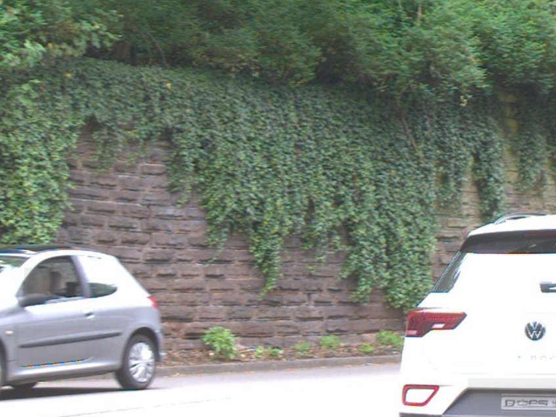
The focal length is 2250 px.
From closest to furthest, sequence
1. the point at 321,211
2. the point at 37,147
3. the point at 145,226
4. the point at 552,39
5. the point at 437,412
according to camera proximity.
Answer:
1. the point at 437,412
2. the point at 37,147
3. the point at 145,226
4. the point at 321,211
5. the point at 552,39

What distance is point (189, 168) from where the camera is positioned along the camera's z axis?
28640mm

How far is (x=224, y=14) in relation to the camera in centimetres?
3162

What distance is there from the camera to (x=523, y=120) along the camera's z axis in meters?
34.2

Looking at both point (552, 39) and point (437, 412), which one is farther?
point (552, 39)

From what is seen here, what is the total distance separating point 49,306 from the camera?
68.5 ft

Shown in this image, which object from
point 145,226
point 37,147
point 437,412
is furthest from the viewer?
point 145,226

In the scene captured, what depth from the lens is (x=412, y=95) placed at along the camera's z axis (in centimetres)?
3219

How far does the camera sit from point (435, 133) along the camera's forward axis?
32297 mm

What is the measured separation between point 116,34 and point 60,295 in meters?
6.60

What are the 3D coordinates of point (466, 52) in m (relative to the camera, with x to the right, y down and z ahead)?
(2.61, -2.14, 31.32)

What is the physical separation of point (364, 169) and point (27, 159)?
6212mm

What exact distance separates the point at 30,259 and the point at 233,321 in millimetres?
7567

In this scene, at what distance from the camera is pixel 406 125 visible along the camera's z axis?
31883mm

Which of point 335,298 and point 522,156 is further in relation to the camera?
point 522,156

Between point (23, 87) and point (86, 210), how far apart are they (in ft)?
5.93

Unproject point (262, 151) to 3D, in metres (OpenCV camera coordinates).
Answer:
(-0.20, -0.73, 29.34)

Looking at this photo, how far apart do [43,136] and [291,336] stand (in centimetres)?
512

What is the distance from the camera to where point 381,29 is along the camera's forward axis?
30.7 metres

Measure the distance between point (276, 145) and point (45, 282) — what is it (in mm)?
7940

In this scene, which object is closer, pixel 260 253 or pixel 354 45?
pixel 260 253

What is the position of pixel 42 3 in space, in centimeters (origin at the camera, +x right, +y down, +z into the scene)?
(-277, -239, 2644)

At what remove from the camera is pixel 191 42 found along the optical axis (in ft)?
97.2
